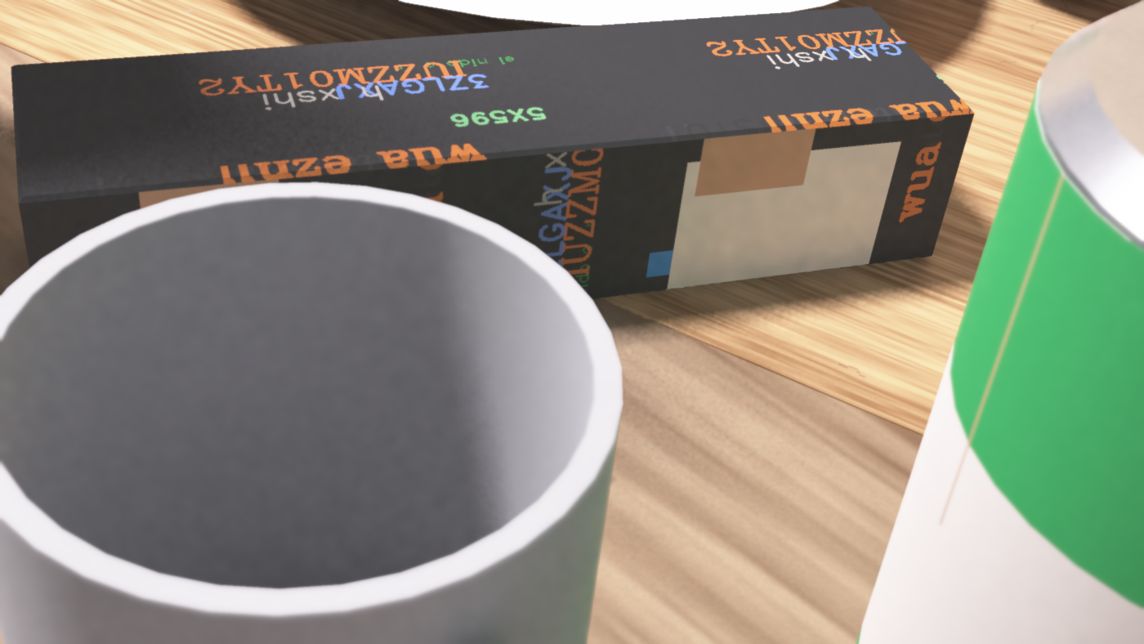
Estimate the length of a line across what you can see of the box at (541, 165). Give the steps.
Physical size ~ 18.1 cm
Edge pixels: (18, 201), (968, 136)
Size in the image = sqrt((968 - 18)**2 + (201 - 136)**2) = 952 px
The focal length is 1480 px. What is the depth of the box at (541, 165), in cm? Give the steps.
Distance from the camera = focal length * physical size / size in the image = 1480 * 18.1 / 952 = 28.1 cm
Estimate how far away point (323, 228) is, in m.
0.185
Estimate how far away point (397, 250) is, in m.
0.186
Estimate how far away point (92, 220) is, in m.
0.249
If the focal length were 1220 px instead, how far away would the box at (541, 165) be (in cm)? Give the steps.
Distance from the camera = focal length * physical size / size in the image = 1220 * 18.1 / 952 = 23.2 cm
